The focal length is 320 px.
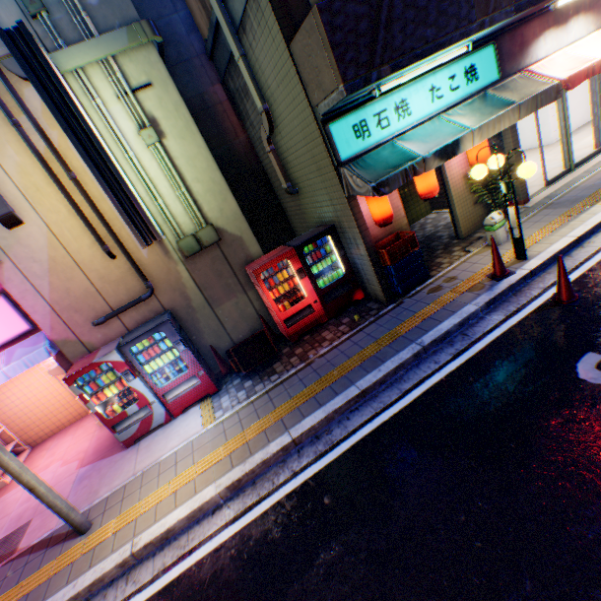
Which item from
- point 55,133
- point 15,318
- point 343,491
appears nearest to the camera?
point 343,491

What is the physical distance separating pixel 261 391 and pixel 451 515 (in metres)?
4.07

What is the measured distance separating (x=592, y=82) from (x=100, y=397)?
50.4 feet

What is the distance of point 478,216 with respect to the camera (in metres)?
8.76

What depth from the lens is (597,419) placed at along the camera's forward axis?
357cm

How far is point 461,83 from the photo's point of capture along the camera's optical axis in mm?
6808

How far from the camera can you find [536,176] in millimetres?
10370

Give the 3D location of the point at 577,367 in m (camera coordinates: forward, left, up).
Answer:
(4.22, -3.71, -0.89)

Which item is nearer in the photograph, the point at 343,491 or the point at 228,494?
the point at 343,491

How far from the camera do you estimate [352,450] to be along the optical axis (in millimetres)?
4621

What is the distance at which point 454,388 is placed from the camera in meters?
4.78

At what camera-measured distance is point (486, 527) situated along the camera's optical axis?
10.3 ft

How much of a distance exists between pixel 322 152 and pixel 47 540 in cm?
879

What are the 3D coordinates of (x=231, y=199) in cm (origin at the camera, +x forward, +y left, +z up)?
(747, 164, 238)

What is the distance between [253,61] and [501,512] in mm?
8805

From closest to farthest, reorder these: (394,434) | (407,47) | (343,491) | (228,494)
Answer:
(343,491) → (394,434) → (228,494) → (407,47)

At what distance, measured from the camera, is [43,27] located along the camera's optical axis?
5.73 m

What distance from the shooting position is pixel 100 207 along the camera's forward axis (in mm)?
6601

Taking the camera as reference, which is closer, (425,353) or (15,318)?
(425,353)

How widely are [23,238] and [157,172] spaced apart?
291 cm

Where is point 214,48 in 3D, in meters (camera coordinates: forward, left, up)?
(8.33, 2.26, 6.59)

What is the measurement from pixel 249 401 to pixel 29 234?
218 inches

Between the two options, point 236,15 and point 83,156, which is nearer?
point 83,156
